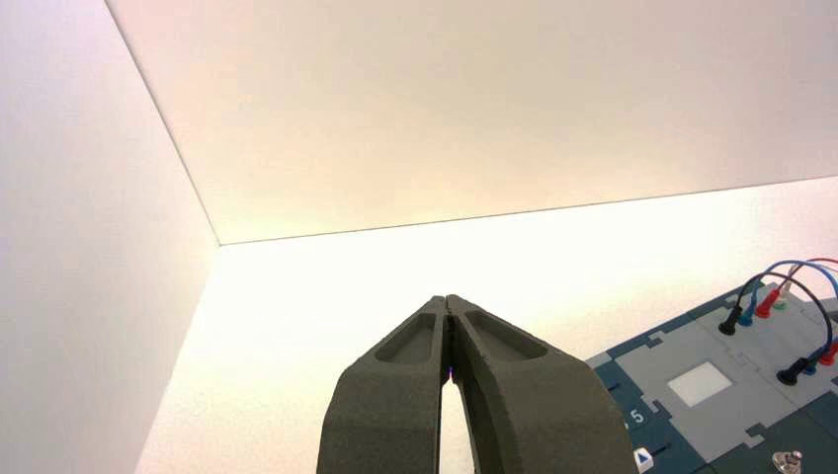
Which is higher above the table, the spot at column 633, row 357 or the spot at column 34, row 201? It's the spot at column 34, row 201.
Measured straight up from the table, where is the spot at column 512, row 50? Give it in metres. It's 0.251 m up.
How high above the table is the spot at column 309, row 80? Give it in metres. It's 0.243 m up.
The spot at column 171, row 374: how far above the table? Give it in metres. It's 0.000 m up.
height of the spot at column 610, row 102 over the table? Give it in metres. It's 0.168 m up.
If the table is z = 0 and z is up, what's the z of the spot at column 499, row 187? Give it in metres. Its height is 0.050 m.
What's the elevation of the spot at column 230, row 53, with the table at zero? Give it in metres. Its height is 0.284 m.
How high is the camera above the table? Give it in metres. It's 0.431 m up.
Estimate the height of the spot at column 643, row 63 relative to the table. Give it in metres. It's 0.217 m up.
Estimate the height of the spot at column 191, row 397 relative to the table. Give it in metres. It's 0.000 m up.
